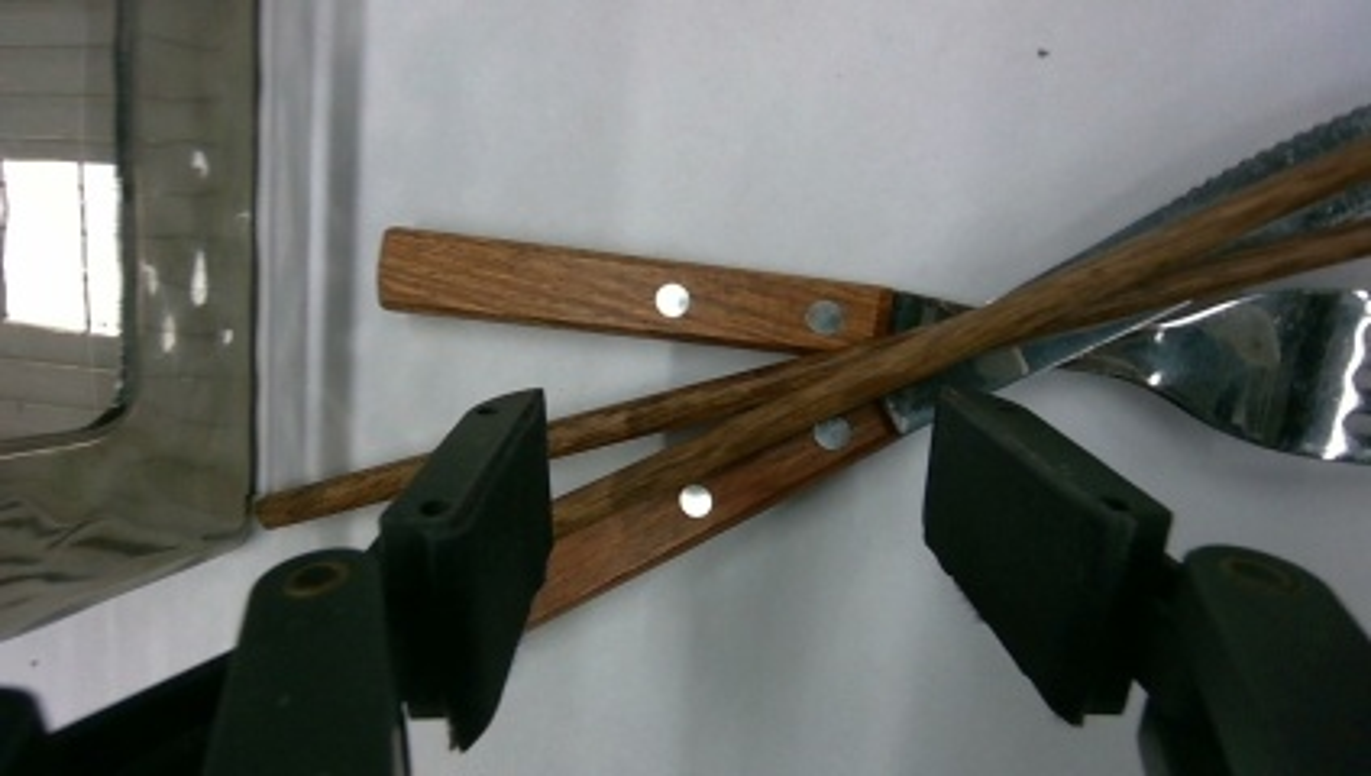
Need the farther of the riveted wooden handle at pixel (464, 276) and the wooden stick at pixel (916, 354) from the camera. riveted wooden handle
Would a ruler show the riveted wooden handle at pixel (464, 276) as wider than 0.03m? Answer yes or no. no
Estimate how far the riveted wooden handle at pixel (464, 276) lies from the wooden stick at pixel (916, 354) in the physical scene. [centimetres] 8.5
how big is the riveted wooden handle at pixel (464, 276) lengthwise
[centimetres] 9.7
